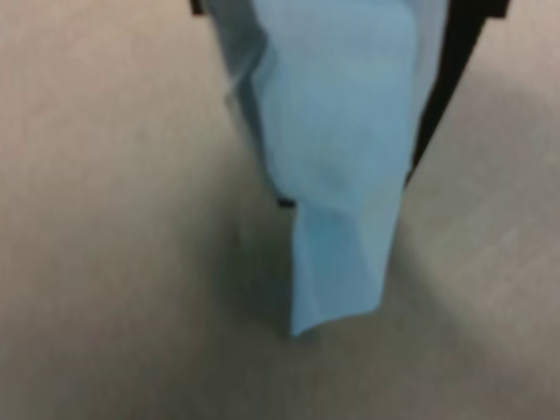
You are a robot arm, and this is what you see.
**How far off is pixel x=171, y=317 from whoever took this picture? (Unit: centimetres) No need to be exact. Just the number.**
12

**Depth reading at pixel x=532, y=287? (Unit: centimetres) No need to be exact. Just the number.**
12

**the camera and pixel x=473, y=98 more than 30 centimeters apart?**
nope

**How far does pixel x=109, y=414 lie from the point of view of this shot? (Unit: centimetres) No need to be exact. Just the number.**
11

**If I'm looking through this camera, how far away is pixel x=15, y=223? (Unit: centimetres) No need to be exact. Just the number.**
13

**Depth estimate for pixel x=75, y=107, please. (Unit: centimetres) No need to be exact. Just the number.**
15

